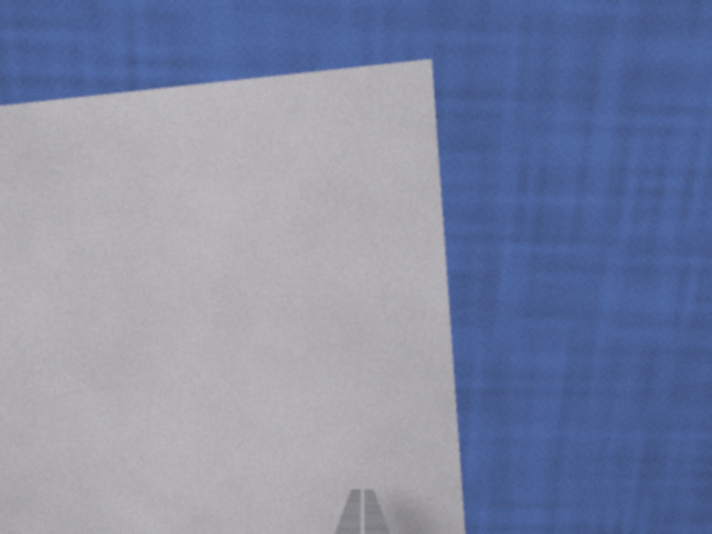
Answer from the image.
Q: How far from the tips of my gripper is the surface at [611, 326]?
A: 0.068 meters.
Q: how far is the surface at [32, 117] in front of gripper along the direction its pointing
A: 0.031 meters.
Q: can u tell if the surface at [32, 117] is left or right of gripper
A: Left.
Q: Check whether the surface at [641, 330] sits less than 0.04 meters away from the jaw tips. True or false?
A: False.
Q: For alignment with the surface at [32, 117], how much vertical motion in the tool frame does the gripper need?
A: Up 0.074 meters.
